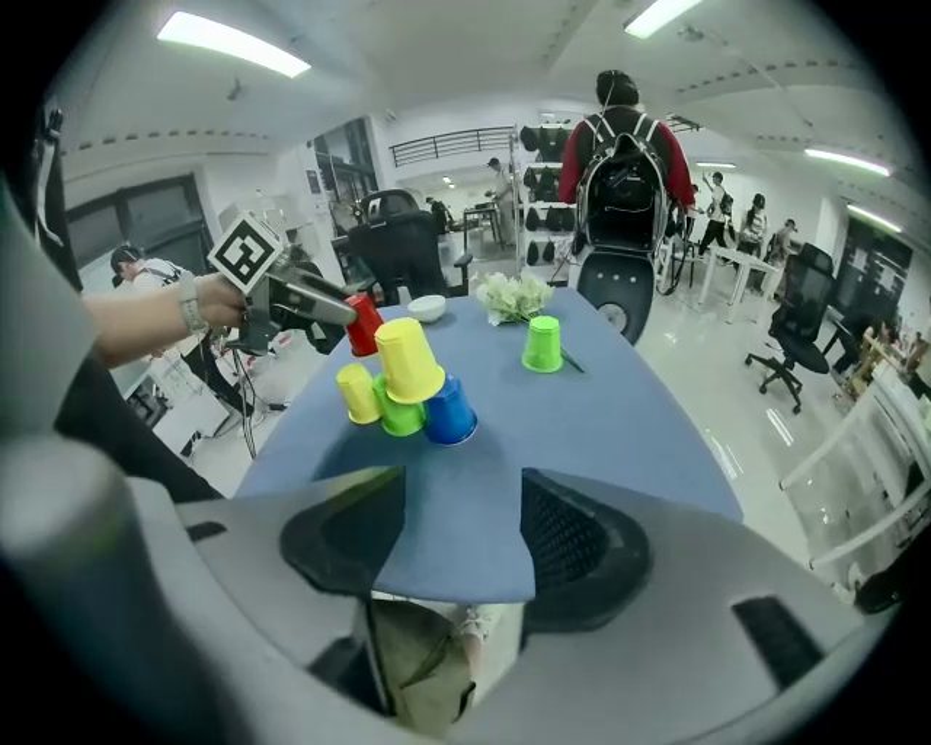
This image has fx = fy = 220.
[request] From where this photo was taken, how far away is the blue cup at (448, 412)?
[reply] I'd say 263 millimeters.
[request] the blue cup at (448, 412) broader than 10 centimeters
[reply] No
